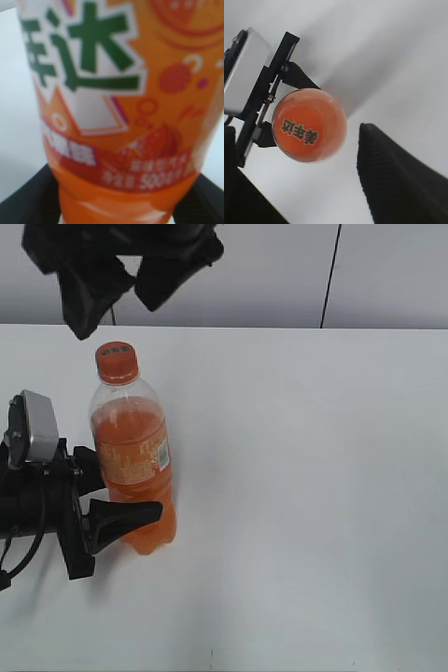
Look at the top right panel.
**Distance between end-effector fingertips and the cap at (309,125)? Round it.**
3 centimeters

